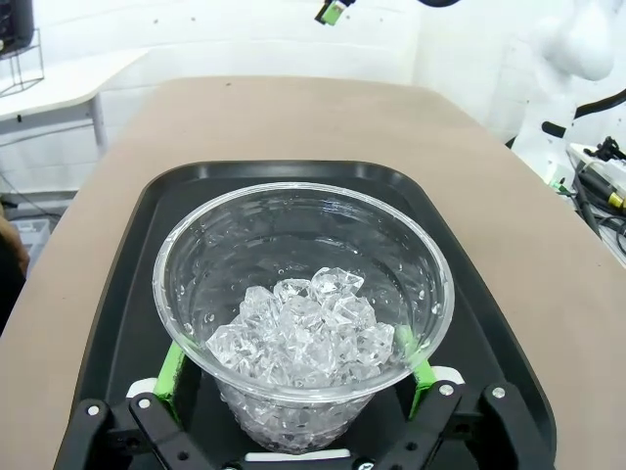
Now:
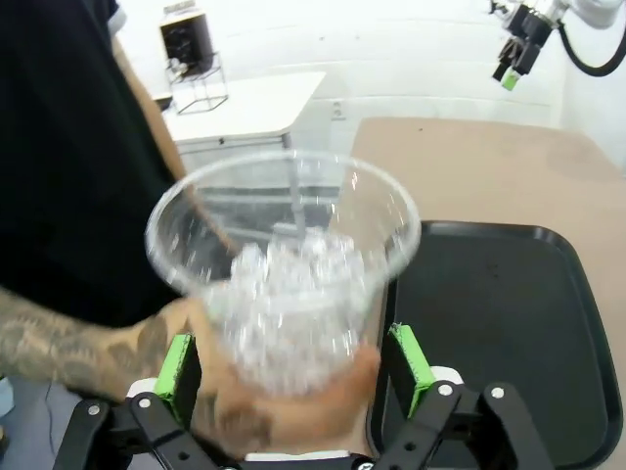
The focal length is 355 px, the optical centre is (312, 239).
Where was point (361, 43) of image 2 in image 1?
[197, 26]
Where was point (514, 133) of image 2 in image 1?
[343, 86]
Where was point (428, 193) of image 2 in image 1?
[216, 137]
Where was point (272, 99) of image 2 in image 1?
[84, 75]
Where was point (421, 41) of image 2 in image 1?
[260, 22]
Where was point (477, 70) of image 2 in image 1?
[319, 52]
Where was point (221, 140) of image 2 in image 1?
[19, 117]
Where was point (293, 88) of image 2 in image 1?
[110, 64]
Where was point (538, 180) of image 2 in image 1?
[366, 123]
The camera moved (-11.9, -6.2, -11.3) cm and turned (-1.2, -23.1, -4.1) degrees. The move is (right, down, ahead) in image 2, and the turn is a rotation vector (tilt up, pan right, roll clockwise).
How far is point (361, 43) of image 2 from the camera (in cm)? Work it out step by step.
Same point in image 1: (197, 26)
Lens distortion: too large to triangulate
Depth by eye ≈ 148.9 cm
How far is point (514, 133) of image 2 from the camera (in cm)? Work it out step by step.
Same point in image 1: (343, 86)
Lens distortion: too large to triangulate
Depth by eye ≈ 67.0 cm
